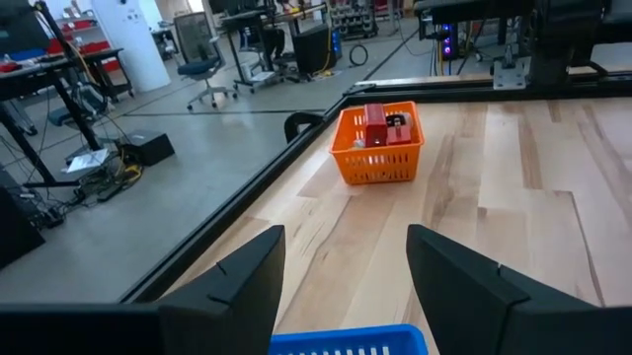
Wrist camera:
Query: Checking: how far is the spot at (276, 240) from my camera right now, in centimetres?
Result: ~9.1 cm
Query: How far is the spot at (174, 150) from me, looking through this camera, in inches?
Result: ~122.1 in
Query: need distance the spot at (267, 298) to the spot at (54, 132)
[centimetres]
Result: ~485.4 cm
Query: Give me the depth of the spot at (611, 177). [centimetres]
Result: ~34.2 cm
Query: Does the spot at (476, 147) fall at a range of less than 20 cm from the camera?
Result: no
